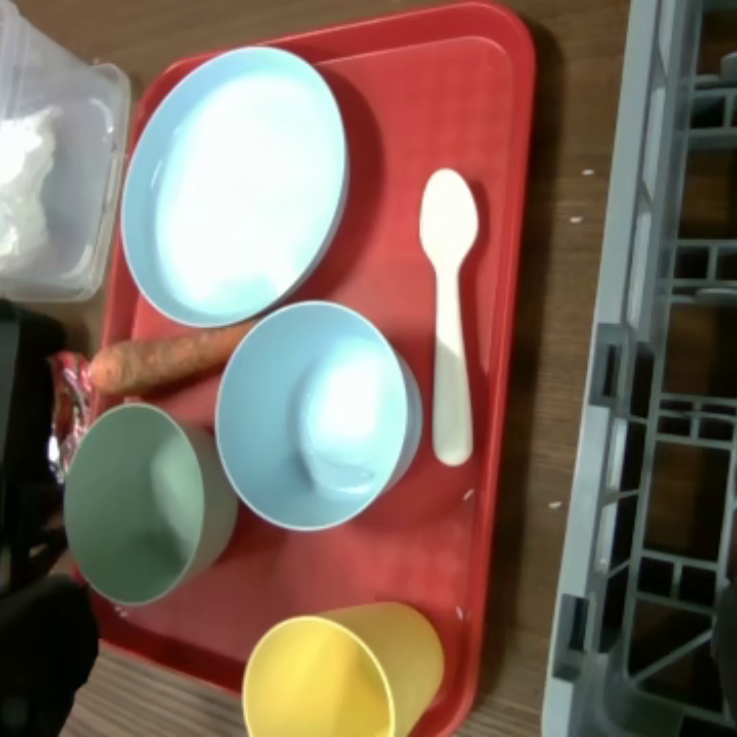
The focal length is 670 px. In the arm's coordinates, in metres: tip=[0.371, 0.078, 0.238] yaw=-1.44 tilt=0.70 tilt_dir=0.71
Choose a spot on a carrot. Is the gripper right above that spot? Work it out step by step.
Carrot: pixel (136, 367)
Where the gripper would land: (581, 524)
Offset right in the image ~ -0.290 m
Offset up in the image ~ 0.078 m
Image right, in the arm's axes = (cos(yaw), sin(yaw)) = (cos(-1.44), sin(-1.44)) = (0.130, -0.991)
Image up, in the arm's axes = (-sin(yaw), cos(yaw)) = (0.991, 0.130)
Move = offset right * image right + offset up * image up = -0.290 * (0.130, -0.991) + 0.078 * (0.991, 0.130) = (0.040, 0.298) m
Goal = tip + move = (0.371, 0.078) + (0.040, 0.298) = (0.411, 0.376) m
Distance to move = sqrt(0.040**2 + 0.298**2) = 0.301 m
Lined up (within 0.02 m)? 0.301 >= 0.02, so no
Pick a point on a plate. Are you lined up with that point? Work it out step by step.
Plate: pixel (236, 181)
Where the gripper would land: (581, 524)
Offset right in the image ~ -0.237 m
Offset up in the image ~ 0.205 m
Image right, in the arm's axes = (cos(yaw), sin(yaw)) = (cos(-1.44), sin(-1.44)) = (0.130, -0.991)
Image up, in the arm's axes = (-sin(yaw), cos(yaw)) = (0.991, 0.130)
Move = offset right * image right + offset up * image up = -0.237 * (0.130, -0.991) + 0.205 * (0.991, 0.130) = (0.172, 0.262) m
Goal = tip + move = (0.371, 0.078) + (0.172, 0.262) = (0.543, 0.340) m
Distance to move = sqrt(0.172**2 + 0.262**2) = 0.313 m
Lined up (within 0.02 m)? 0.313 >= 0.02, so no
